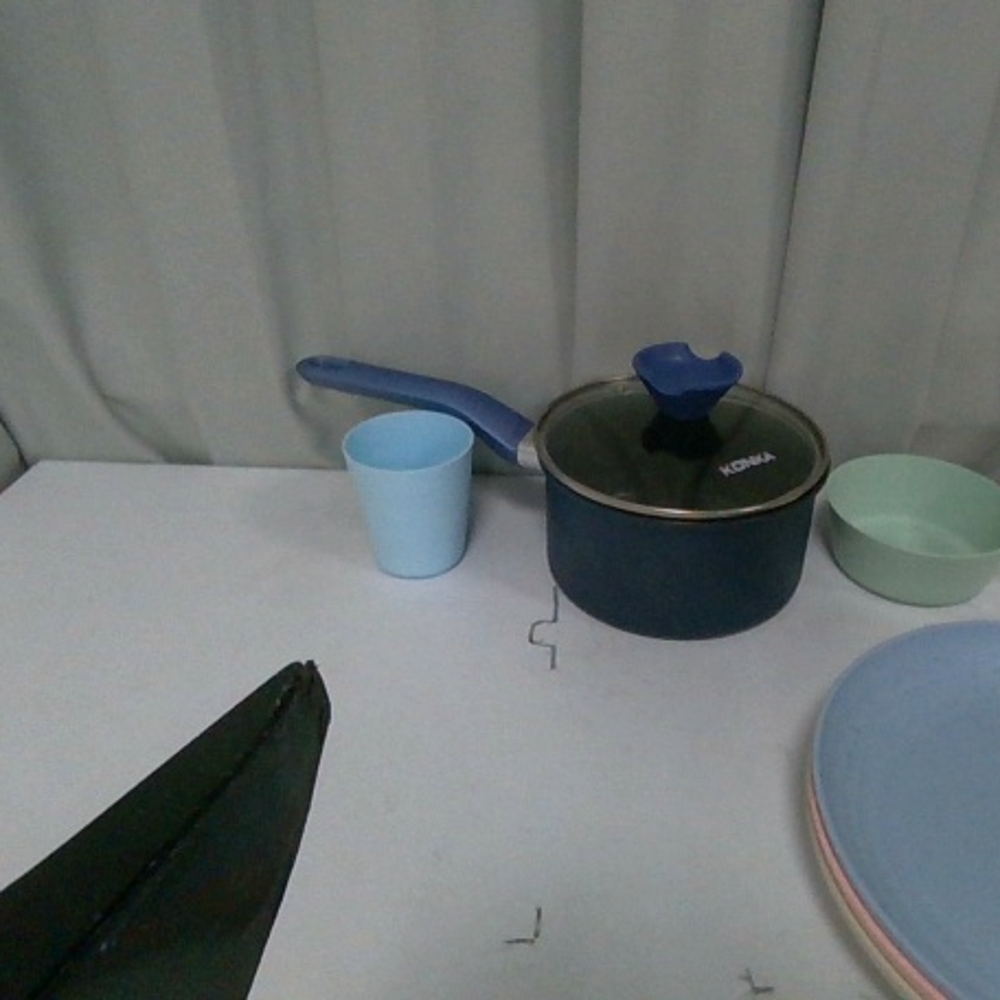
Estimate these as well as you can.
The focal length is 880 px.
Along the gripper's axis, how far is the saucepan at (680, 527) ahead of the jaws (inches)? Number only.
11.9
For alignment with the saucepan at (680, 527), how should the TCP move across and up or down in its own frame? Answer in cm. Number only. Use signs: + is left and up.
(-4.1, -17.4)
